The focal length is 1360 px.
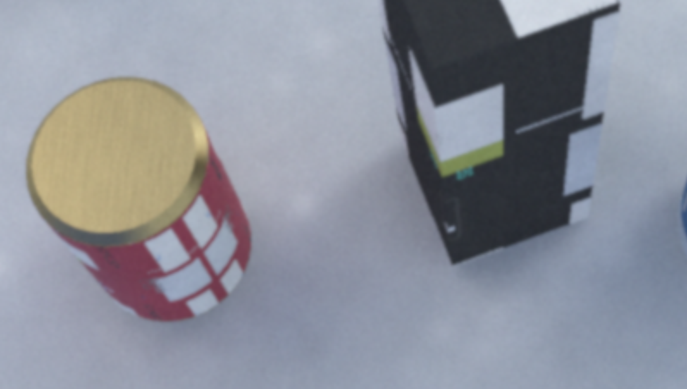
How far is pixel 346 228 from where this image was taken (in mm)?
641

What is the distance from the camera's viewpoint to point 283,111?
667 mm

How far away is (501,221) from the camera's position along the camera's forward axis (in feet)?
1.949

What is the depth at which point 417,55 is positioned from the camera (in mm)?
466

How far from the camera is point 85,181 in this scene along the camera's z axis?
21.33 inches

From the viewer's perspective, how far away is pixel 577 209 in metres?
0.613

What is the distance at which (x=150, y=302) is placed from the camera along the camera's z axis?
60.1 centimetres

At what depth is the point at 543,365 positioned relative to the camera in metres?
0.605

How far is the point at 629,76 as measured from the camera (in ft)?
2.146
